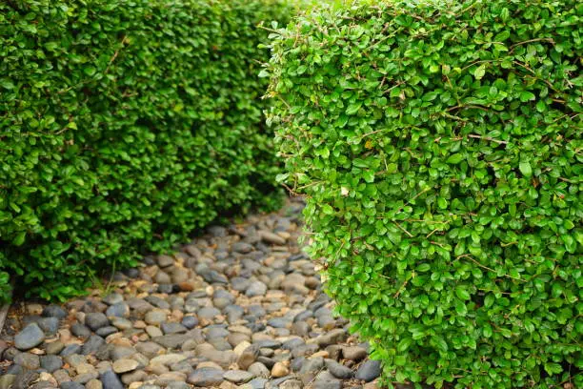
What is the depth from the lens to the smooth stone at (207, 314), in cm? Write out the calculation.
Opposite edges: (197, 313), (220, 313)
Real span across the line of sight ≈ 17.7 cm
Apparent span = 220 - 197 = 23 px
Focal length ≈ 560 px
Depth = focal length * real span / apparent span = 560 * 17.7 / 23 = 431.0 cm
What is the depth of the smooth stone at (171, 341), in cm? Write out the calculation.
Opposite edges: (152, 339), (190, 337)
Real span across the line of sight ≈ 26.0 cm
Apparent span = sqrt((190 - 152)^2 + (339 - 337)^2) = 38 px
Depth = focal length * real span / apparent span = 560 * 26.0 / 38 = 383.2 cm
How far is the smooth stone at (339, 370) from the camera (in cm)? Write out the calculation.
Opposite edges: (325, 361), (353, 375)
Real span across the line of sight ≈ 18.7 cm
Apparent span = sqrt((353 - 325)^2 + (375 - 361)^2) = 31 px
Depth = focal length * real span / apparent span = 560 * 18.7 / 31 = 337.8 cm
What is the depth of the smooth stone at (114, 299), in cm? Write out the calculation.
Opposite edges: (102, 301), (123, 296)
Real span across the line of sight ≈ 16.2 cm
Apparent span = sqrt((123 - 102)^2 + (301 - 296)^2) = 22 px
Depth = focal length * real span / apparent span = 560 * 16.2 / 22 = 412.4 cm
